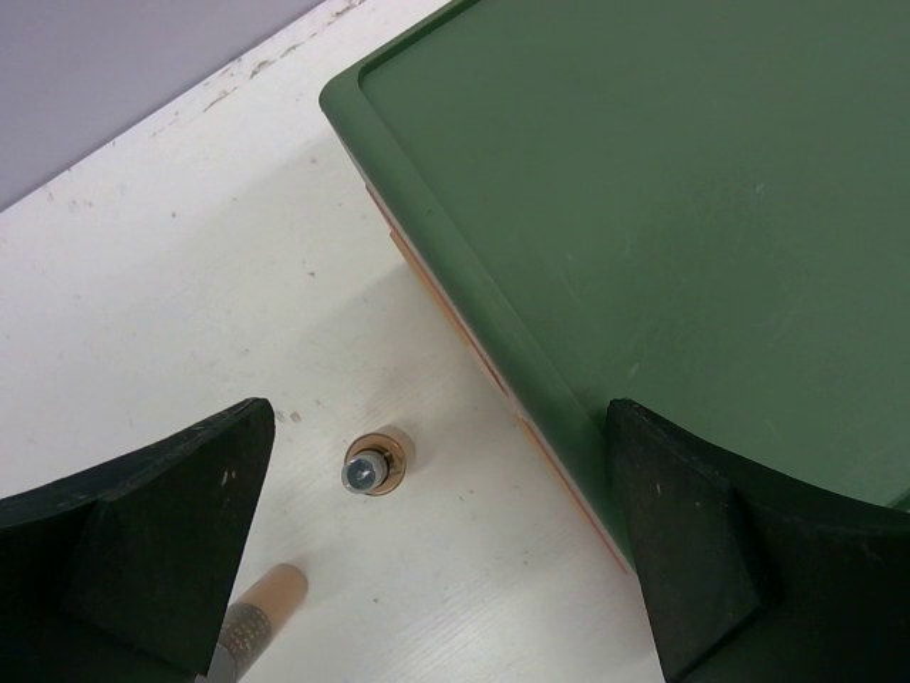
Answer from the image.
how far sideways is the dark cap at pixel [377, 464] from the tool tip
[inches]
left by 1.4 in
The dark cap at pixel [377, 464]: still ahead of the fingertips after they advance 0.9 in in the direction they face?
yes
